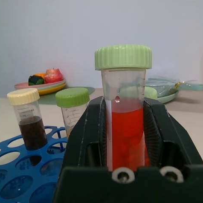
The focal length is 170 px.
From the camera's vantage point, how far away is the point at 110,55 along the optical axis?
0.08 meters

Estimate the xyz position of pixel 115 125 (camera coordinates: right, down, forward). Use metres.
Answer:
(0.008, 0.013, 0.092)

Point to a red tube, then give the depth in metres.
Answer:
(123,127), 0.091 metres

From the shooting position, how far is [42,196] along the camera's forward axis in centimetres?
13.8

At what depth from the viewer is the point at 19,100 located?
0.587ft

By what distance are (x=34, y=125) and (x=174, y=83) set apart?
349 mm

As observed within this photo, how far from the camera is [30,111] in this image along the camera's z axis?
190 mm

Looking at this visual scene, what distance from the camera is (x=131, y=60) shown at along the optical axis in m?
0.08

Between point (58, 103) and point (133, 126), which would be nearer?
point (133, 126)

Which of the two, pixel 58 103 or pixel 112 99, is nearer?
pixel 112 99

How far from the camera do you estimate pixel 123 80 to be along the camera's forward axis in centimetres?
8.5

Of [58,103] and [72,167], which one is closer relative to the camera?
[72,167]

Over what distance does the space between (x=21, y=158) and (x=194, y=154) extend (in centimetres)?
18.1

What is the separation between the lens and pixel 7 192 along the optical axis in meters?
0.15

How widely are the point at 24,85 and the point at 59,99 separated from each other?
0.63m

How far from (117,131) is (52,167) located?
0.12 metres

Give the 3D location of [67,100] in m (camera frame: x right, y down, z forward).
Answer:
(-0.030, -0.001, 0.151)

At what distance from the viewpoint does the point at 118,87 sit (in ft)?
0.28
